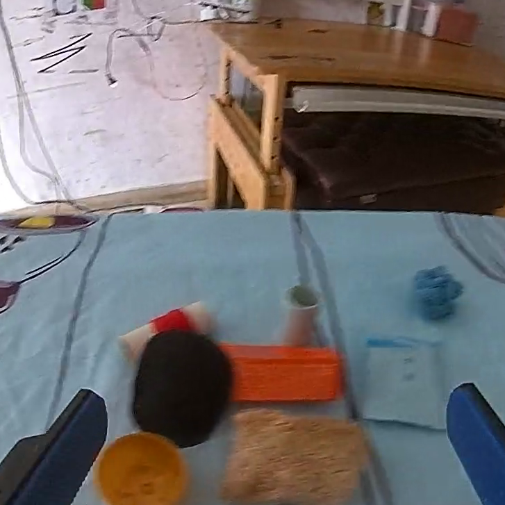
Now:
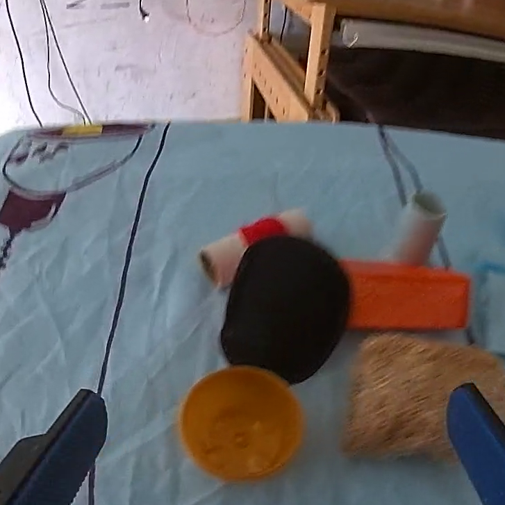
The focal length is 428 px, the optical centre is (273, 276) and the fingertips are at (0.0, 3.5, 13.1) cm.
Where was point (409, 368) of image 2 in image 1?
[270, 436]
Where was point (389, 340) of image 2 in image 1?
[256, 413]
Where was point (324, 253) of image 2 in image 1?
[209, 342]
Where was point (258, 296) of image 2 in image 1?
[153, 381]
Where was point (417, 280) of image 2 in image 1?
[293, 361]
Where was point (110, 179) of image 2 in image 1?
[57, 271]
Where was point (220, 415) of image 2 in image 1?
[132, 469]
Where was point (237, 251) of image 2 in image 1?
[146, 340]
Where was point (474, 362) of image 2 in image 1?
[329, 431]
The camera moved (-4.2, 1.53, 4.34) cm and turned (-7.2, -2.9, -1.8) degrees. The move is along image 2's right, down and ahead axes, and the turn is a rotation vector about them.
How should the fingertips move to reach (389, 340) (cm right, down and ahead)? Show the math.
In image 1: (256, 413)
Lens distortion: small
Corrected for the turn = (256, 413) rotated by (7.2, 2.9, 1.8) degrees = (275, 355)
Shift in x = 275 - 389 = -114 px
Pixels from centre = 275 - 273 = 2 px
Depth = (focal length · move right - pixels from centre · move ahead) / shift = (428 · (-4.2) - 2 · 4.34) / (-114) = (-1797.6 - 8.68) / (-114) = -1806.28 / (-114) = 15.8 cm
Right of the camera ≈ 4.5 cm
Down from the camera ≈ 2.5 cm
Offset = (right, down, depth) - fingertips = (4.5, 2.5, 15.8) - (0.0, 3.5, 13.1) = (4.5, -1.0, 2.7) cm
Between the fingers? no
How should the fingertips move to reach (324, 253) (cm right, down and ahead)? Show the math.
In image 1: (209, 342)
Lens distortion: small
Corrected for the turn = (209, 342) rotated by (7.2, 2.9, 1.8) degrees = (230, 286)
Shift in x = 230 - 324 = -94 px
Pixels from centre = 230 - 273 = -43 px
Depth = (focal length · move right - pixels from centre · move ahead) / shift = (428 · (-4.2) - (-43) · 4.34) / (-94) = (-1797.6 - (-186.62)) / (-94) = -1610.98 / (-94) = 17.1 cm
Right of the camera = (x - centre x) · depth / focal length = (324 - 273) · 17.1 / 428 = 2.0 cm
Down from the camera = (y - centre y) · depth / focal length = (253 - 276) · 17.1 / 428 = -0.9 cm
Offset = (right, down, depth) - fingertips = (2.0, -0.9, 17.1) - (0.0, 3.5, 13.1) = (2.0, -4.4, 4.0) cm
Between the fingers? no
